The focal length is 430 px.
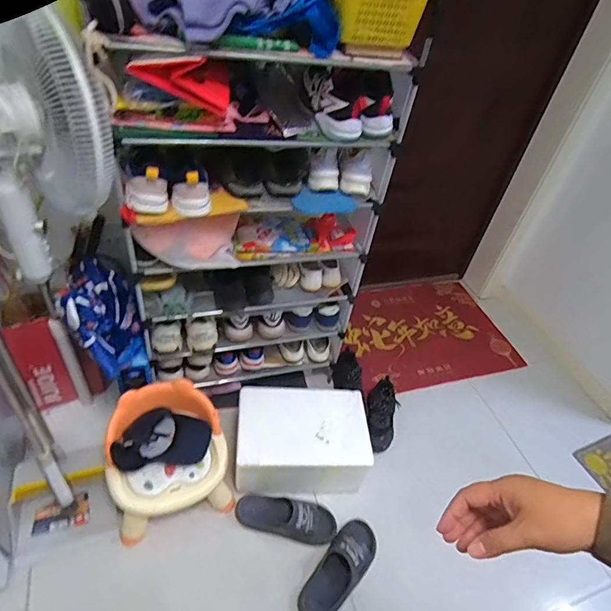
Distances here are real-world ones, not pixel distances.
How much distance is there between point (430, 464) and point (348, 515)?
326 millimetres

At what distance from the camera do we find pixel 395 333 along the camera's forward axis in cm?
192.5

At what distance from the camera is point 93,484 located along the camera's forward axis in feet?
4.245

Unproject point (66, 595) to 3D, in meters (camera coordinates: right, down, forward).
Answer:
(-0.619, 0.751, 1.126)

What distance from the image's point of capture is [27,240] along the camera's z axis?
0.979 meters

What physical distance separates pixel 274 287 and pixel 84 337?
551mm

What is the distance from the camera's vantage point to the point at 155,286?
1158 millimetres

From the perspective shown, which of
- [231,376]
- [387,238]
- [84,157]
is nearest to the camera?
[84,157]

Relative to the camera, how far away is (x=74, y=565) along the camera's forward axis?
117.1 cm

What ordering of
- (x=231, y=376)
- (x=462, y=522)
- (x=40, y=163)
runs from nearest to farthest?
(x=462, y=522) < (x=40, y=163) < (x=231, y=376)

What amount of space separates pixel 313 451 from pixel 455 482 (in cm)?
49.7

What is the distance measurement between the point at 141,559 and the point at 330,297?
93.7cm

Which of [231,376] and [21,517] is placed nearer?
[21,517]

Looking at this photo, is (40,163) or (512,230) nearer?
(40,163)

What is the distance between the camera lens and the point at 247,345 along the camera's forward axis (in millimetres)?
1445

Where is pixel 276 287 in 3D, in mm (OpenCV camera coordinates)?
(-92, -56, 1363)

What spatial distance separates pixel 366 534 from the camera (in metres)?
1.269

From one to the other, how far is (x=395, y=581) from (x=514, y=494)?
3.347 ft

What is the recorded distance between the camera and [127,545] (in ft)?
3.987

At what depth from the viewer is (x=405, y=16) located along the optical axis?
2.763ft

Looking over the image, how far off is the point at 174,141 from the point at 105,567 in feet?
3.683

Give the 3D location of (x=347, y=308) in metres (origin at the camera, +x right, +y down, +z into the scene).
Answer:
(0.141, 0.011, 1.469)

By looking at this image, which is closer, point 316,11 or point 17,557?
point 316,11
